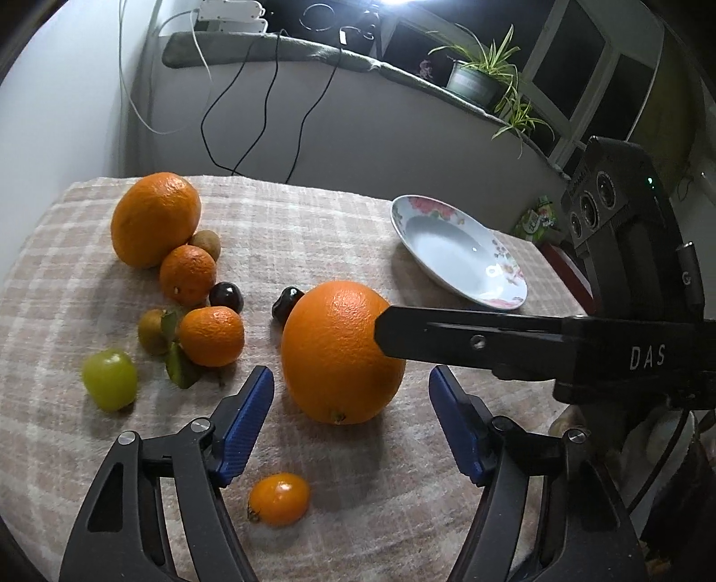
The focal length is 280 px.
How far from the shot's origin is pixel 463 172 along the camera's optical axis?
2.167 ft

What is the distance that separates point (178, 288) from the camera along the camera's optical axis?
0.15m

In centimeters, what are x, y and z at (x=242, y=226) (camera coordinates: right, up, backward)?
(-10.0, 6.4, -22.9)

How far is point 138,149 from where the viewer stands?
391 millimetres

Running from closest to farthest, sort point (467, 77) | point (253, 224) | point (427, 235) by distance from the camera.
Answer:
point (253, 224)
point (427, 235)
point (467, 77)

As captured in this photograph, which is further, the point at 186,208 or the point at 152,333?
the point at 186,208

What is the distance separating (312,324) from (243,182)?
0.24 metres

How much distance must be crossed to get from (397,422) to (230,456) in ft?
0.37

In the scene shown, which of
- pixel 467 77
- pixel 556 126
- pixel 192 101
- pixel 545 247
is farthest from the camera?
pixel 556 126

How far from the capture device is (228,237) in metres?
0.21

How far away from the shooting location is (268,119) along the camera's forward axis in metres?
0.44

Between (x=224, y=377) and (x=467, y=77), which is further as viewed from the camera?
(x=467, y=77)

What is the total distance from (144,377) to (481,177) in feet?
2.78

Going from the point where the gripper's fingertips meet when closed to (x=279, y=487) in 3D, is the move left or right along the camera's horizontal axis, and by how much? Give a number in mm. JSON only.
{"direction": "left", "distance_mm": 31}

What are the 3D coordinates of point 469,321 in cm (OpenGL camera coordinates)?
(3.7, -0.8, -8.1)

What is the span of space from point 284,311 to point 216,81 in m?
0.49

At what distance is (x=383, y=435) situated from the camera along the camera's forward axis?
14.5 cm

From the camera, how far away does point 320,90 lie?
42.4 cm

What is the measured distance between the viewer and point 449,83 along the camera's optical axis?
0.56m

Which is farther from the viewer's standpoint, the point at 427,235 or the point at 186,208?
the point at 427,235

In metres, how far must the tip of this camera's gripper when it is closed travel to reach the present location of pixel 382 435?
0.05

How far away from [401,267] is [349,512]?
0.705 ft

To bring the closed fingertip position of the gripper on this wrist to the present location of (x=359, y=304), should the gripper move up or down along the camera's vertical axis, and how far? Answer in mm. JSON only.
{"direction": "up", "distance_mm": 32}

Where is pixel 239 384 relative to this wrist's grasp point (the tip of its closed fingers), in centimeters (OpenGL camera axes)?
(-6.3, -1.4, -0.9)

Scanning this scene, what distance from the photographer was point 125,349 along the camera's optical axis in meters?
0.12

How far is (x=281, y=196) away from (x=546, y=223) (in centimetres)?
90.2

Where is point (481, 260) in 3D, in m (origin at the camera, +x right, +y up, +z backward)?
(0.158, 0.046, -0.311)
